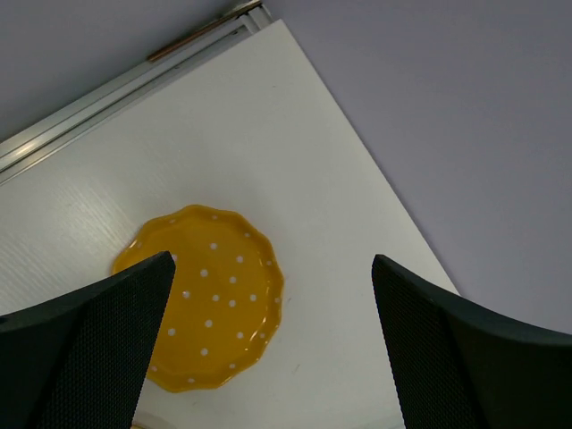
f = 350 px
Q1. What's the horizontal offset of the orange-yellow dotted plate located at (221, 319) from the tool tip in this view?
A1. left by 6.7 centimeters

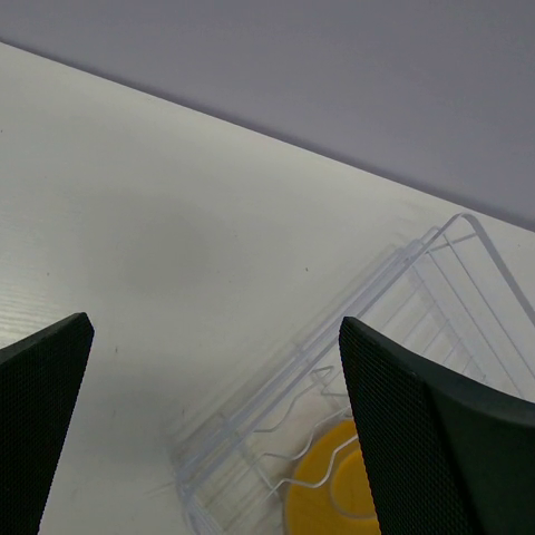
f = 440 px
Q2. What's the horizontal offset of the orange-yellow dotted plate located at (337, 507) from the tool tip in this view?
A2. right by 9.4 centimeters

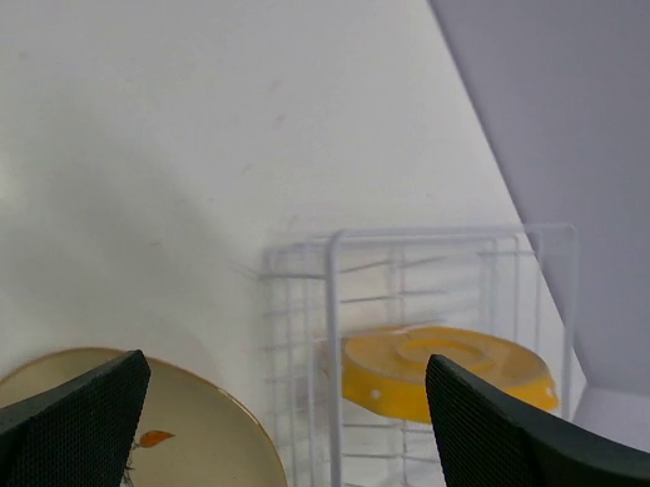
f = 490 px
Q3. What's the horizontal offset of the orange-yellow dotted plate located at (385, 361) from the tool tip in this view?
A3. right by 7.1 centimeters

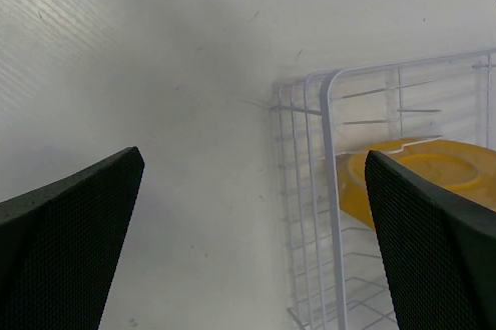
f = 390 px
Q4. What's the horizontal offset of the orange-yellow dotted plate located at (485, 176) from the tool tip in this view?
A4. right by 20.5 centimeters

